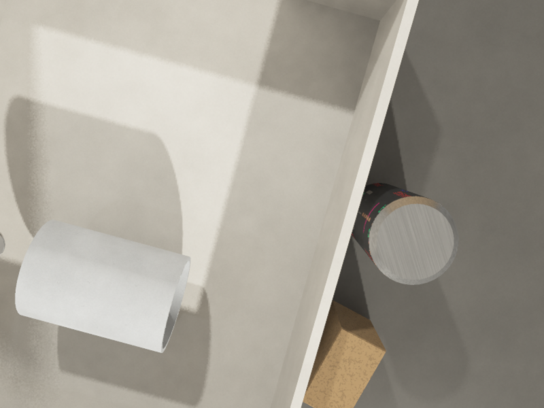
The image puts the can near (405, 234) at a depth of 345 millimeters.
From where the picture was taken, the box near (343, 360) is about 414 millimeters away.
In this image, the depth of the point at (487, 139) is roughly 471 millimeters.
